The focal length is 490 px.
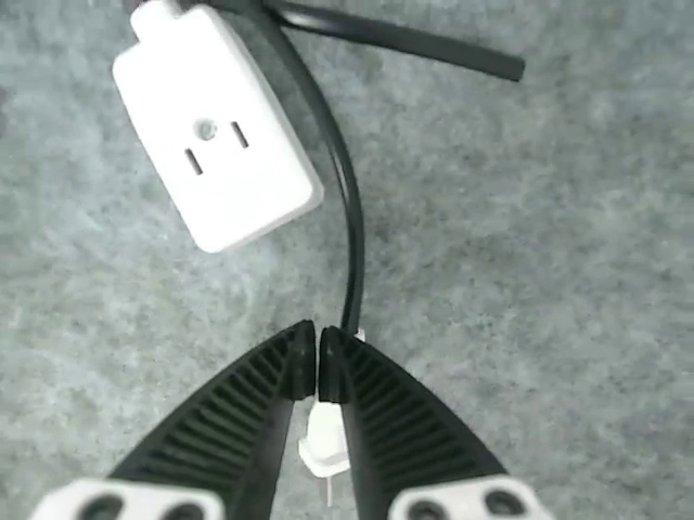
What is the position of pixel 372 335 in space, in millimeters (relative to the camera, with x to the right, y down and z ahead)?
(4, 21, 140)

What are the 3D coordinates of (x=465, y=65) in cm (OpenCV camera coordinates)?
(2.7, -4.9, 12.3)

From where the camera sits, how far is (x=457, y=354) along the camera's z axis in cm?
14.1

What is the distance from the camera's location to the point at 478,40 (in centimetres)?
12.1

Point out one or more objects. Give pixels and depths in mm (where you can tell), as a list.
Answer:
- white outlet [218,141]: 108 mm
- white plug [323,446]

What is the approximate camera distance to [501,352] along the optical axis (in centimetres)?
14.0

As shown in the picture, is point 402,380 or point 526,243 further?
point 526,243

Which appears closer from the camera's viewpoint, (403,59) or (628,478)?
(403,59)

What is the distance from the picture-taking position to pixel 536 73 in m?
0.123

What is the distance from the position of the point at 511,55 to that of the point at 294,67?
5.4cm

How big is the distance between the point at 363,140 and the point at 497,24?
0.140 ft

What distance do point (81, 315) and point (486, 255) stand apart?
0.379 ft

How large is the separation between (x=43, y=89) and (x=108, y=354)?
2.92 inches

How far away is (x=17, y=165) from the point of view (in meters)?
0.131

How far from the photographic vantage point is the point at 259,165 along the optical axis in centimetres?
10.8

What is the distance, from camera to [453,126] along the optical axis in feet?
0.414

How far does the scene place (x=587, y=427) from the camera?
0.145m
